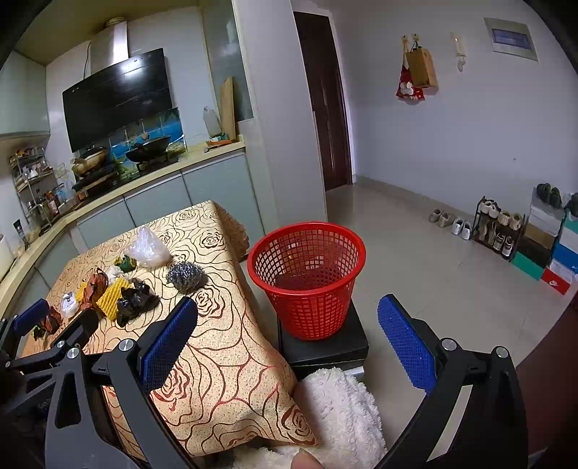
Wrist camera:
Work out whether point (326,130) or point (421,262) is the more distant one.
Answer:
point (326,130)
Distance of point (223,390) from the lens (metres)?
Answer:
~0.19 metres
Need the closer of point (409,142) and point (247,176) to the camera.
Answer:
point (247,176)
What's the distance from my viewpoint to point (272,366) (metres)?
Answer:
~0.21 metres
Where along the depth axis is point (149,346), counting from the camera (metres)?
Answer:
~0.06 metres
